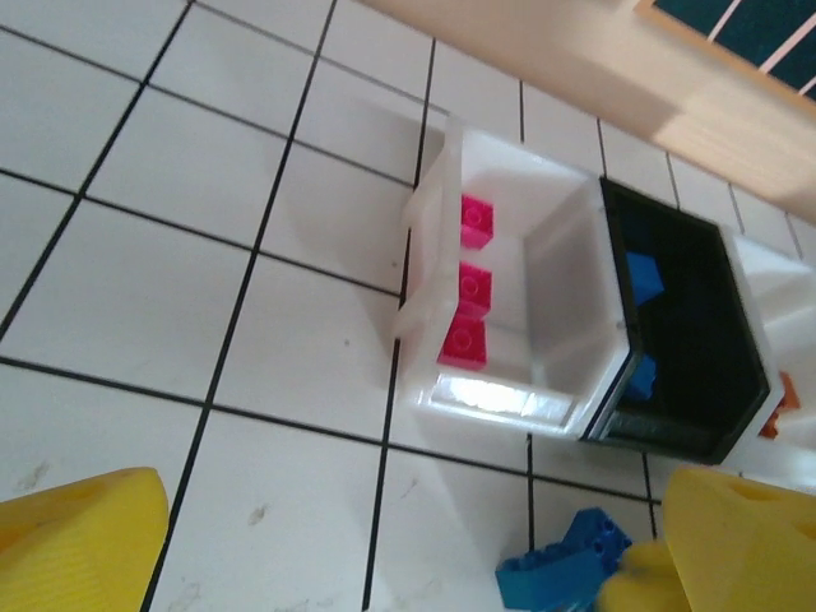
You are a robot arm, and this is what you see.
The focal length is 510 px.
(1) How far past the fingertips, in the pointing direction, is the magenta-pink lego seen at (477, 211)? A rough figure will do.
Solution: That'd be 30 cm.
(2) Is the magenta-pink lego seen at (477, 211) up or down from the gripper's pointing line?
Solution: Shift down.
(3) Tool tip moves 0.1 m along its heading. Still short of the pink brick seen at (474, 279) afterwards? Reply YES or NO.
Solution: YES.
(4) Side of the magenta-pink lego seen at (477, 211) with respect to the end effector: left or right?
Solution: Right, no doubt.
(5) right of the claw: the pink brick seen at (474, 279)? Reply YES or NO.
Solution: YES.
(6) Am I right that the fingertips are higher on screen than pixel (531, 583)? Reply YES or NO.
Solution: YES.
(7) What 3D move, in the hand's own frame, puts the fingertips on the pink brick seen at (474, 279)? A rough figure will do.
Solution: The gripper should go 4 cm right, 6 cm down and 25 cm forward.
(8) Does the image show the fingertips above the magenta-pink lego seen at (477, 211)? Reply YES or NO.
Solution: NO.
